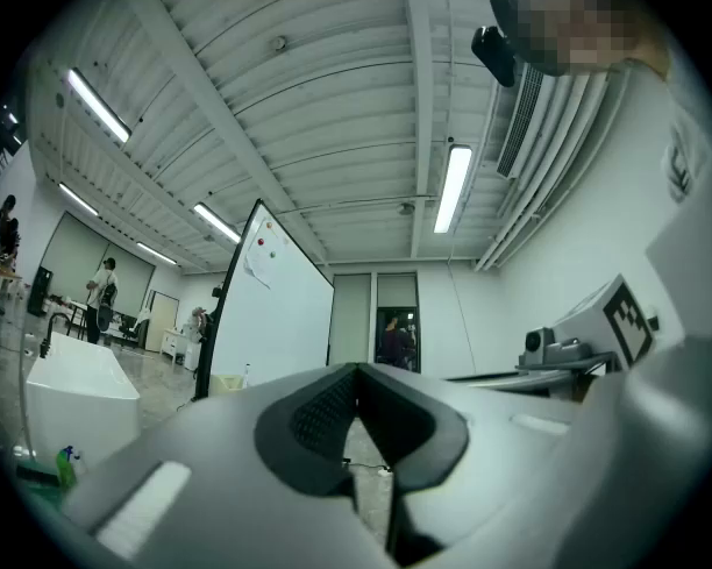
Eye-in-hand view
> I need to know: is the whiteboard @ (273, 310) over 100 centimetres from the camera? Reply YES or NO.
NO
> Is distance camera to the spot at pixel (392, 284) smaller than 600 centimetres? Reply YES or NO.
YES
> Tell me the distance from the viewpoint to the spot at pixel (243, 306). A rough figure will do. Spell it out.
fifty centimetres
